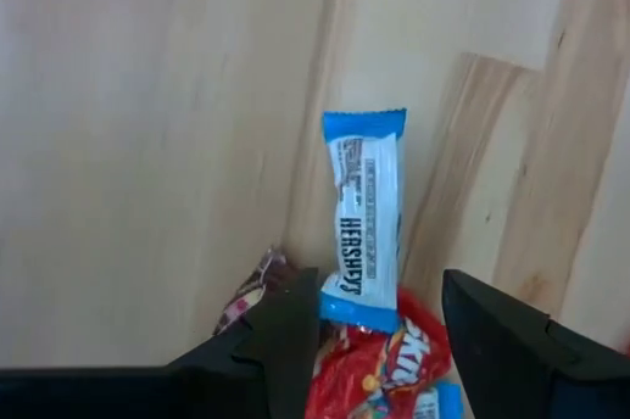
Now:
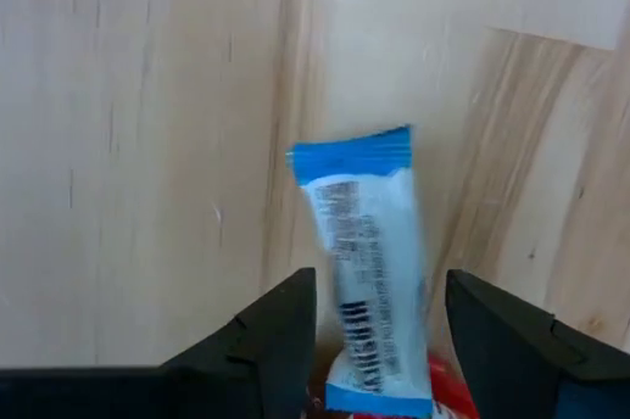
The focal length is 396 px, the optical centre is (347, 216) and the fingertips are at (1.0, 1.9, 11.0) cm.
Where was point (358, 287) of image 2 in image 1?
[355, 207]
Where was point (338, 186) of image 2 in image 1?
[350, 141]
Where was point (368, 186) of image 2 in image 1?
[371, 143]
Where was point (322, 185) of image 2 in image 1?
[340, 140]
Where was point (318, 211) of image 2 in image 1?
[335, 156]
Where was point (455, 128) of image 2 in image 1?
[432, 115]
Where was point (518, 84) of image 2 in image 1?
[477, 89]
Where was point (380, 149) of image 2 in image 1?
[383, 120]
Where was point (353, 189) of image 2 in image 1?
[361, 143]
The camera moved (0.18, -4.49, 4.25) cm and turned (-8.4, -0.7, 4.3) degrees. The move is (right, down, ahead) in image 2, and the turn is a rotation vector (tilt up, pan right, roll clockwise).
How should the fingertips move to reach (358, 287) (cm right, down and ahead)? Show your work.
In image 1: (355, 207)
Lens distortion: small
With the camera's turn undone = (355, 207) rotated by (8.4, 0.7, -4.3) degrees = (357, 148)
Disparity in y = 148 - 287 = -139 px
Pixels from centre = 148 - 216 = -68 px
Depth = (focal length * move down - pixels from centre * move ahead) / disparity = (396 * (-4.49) - (-68) * 4.25) / (-139) = (-1778.04 - (-289)) / (-139) = -1489.04 / (-139) = 10.7 cm
Right of the camera = (x - centre x) * depth / focal length = (358 - 347) * 10.7 / 396 = 0.3 cm
Down from the camera = (y - centre y) * depth / focal length = (287 - 216) * 10.7 / 396 = 1.9 cm
From the fingertips = (right, down, depth) - fingertips = (0.3, 1.9, 10.7) - (1.0, 1.9, 11.0) = (-0.7, 0.0, -0.3) cm
Would the fingertips close on that exact spot? yes
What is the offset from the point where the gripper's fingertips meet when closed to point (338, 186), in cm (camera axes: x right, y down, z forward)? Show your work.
In image 1: (350, 141)
Lens distortion: small
With the camera's turn undone = (350, 141) rotated by (8.4, 0.7, -4.3) degrees = (347, 79)
Disparity in y = 79 - 186 = -107 px
Pixels from centre = 79 - 216 = -137 px
Depth = (focal length * move down - pixels from centre * move ahead) / disparity = (396 * (-4.49) - (-137) * 4.25) / (-107) = (-1778.04 - (-582.25)) / (-107) = -1195.79 / (-107) = 11.2 cm
Right of the camera = (x - centre x) * depth / focal length = (338 - 347) * 11.2 / 396 = -0.3 cm
Down from the camera = (y - centre y) * depth / focal length = (186 - 216) * 11.2 / 396 = -0.8 cm
From the fingertips = (right, down, depth) - fingertips = (-0.3, -0.8, 11.2) - (1.0, 1.9, 11.0) = (-1.3, -2.7, 0.2) cm
Would the fingertips close on that exact spot? no
